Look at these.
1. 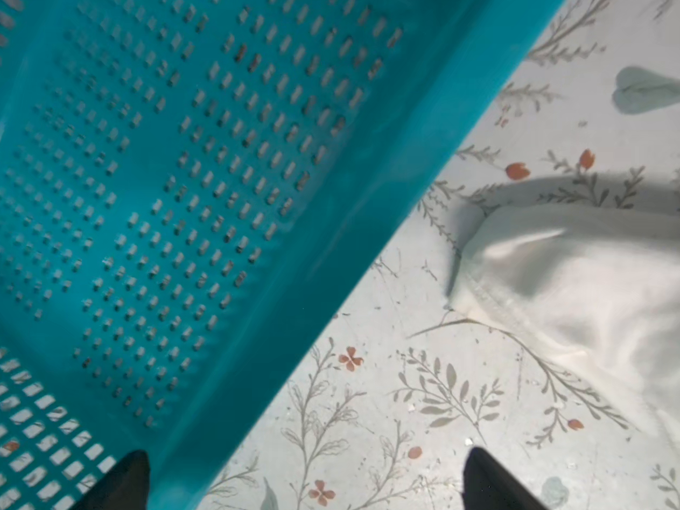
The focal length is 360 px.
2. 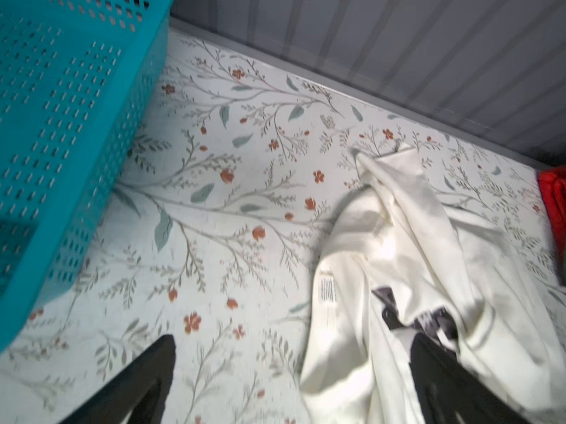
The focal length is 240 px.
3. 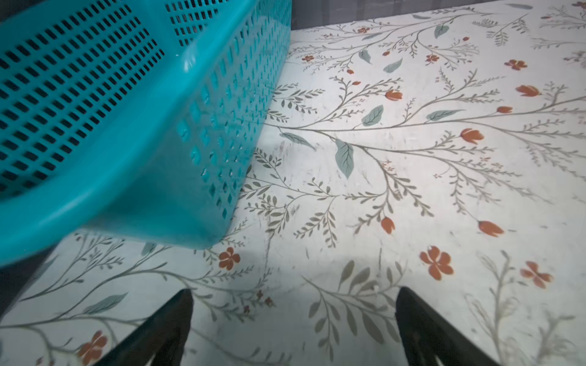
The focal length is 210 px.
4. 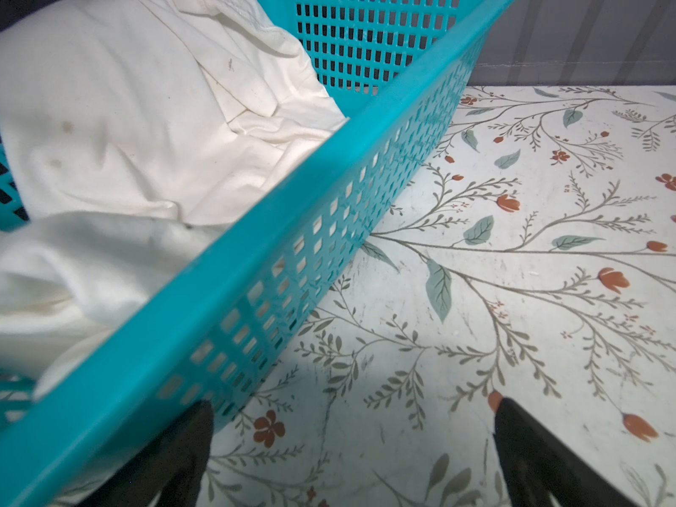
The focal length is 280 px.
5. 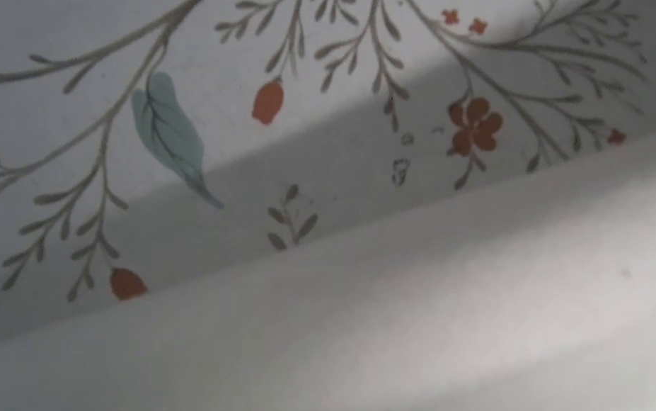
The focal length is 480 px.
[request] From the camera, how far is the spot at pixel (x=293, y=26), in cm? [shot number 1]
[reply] I'd estimate 18.4 cm.
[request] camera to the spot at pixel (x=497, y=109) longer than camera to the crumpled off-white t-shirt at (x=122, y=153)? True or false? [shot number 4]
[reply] True.
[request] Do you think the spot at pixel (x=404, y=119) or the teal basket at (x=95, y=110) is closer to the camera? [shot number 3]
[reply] It's the spot at pixel (x=404, y=119).
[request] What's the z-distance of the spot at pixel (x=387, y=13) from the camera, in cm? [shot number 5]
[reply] 12.1 cm from the camera.
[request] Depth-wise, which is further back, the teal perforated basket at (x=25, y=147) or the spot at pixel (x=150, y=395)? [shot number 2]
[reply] The teal perforated basket at (x=25, y=147) is the more distant one.
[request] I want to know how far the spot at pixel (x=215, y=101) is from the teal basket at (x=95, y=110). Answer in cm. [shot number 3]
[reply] I'd say 23.3 cm.
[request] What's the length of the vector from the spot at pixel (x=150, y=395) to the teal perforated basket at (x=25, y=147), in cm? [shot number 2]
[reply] They're about 28.2 cm apart.
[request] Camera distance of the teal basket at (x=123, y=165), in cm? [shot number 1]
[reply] 20.2 cm.
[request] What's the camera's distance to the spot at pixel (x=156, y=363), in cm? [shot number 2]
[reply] Around 8.4 cm.
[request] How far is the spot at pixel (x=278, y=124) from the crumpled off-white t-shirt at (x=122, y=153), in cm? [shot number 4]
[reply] They're about 11.8 cm apart.
